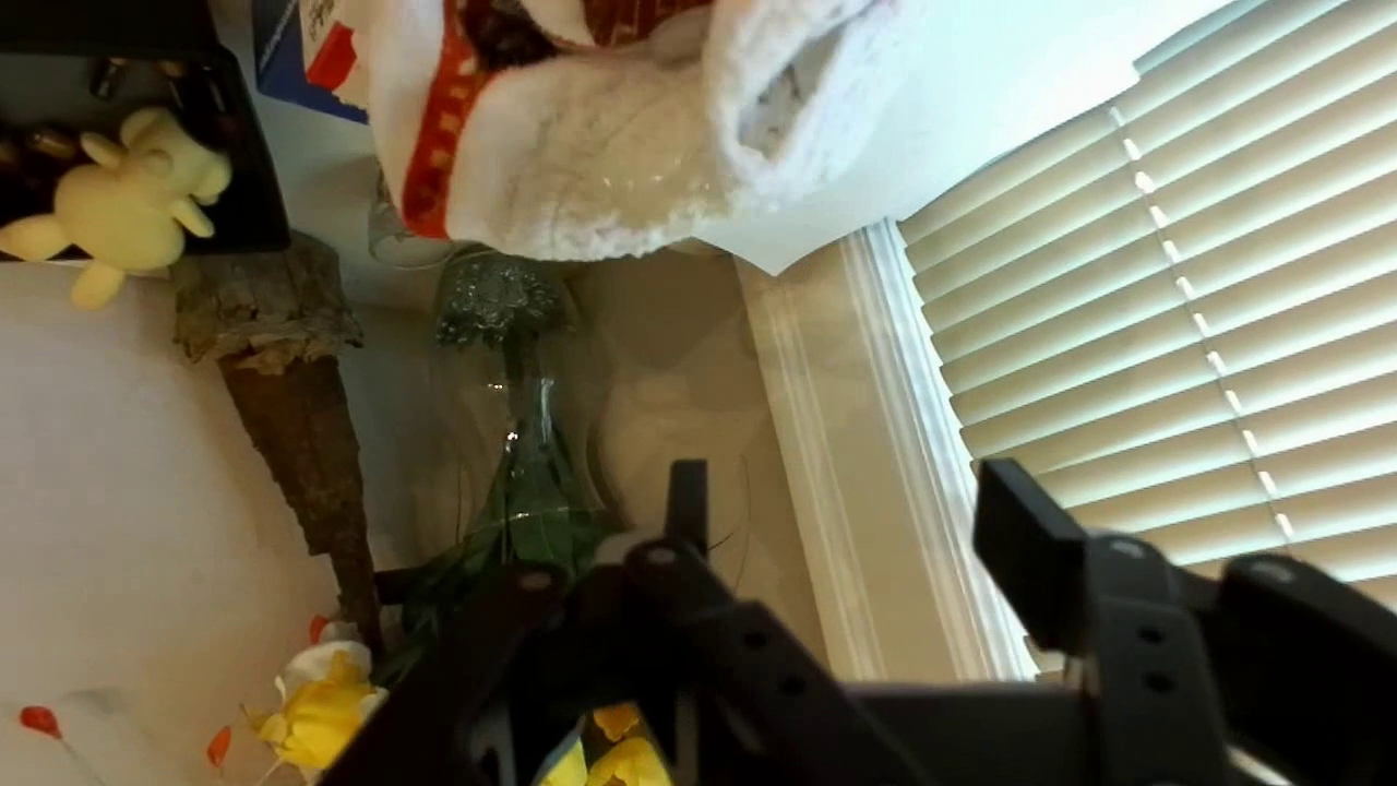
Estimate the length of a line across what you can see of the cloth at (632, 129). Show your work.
Actual size ≈ 17.6 cm
Edge pixels: (372, 129), (871, 129)
Size in pixels = 871 - 372 = 499 px
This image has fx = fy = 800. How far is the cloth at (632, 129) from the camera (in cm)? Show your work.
Depth = focal length · actual size / size in pixels = 800 · 17.6 / 499 = 28.2 cm
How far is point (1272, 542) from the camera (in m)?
0.348
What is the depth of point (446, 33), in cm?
26.5
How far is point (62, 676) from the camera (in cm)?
45.0
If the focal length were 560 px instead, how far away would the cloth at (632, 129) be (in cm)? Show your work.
Depth = focal length · actual size / size in pixels = 560 · 17.6 / 499 = 19.8 cm
